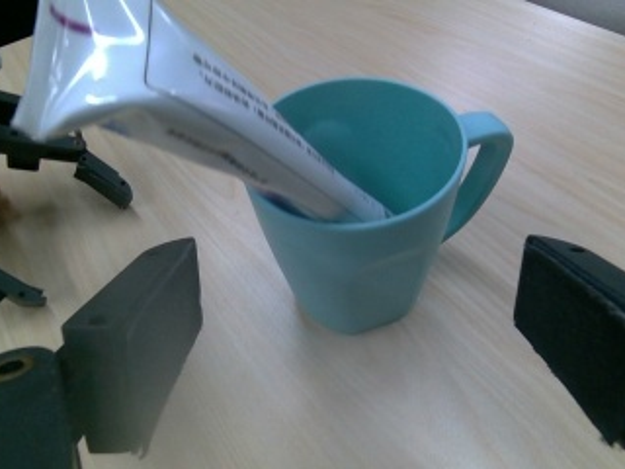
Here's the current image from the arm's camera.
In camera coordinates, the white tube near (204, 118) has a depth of 10 centimetres.
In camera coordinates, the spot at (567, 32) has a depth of 37 centimetres.
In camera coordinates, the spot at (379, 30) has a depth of 41 centimetres.
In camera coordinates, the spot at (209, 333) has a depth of 23 centimetres.
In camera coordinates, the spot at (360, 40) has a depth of 40 centimetres.
